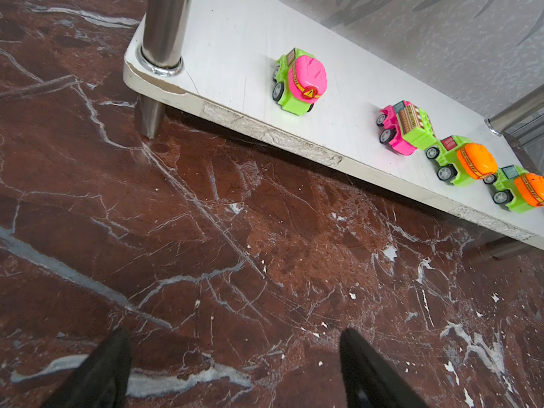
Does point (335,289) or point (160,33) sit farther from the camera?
Point (335,289)

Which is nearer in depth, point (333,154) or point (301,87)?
Point (301,87)

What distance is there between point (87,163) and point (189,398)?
6.2 inches

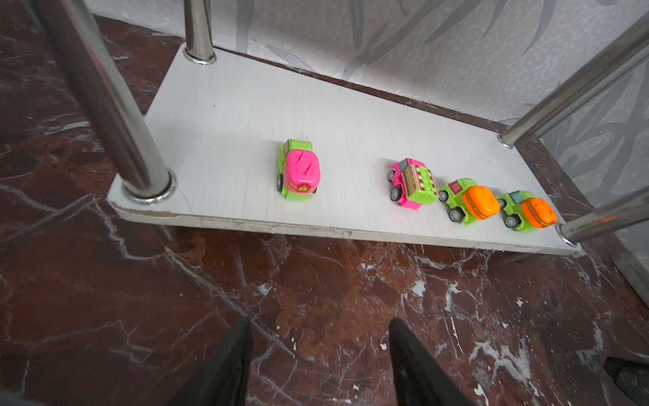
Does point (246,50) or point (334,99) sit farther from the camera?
Point (246,50)

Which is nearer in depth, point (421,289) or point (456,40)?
Point (421,289)

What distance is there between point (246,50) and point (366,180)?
13.8 inches

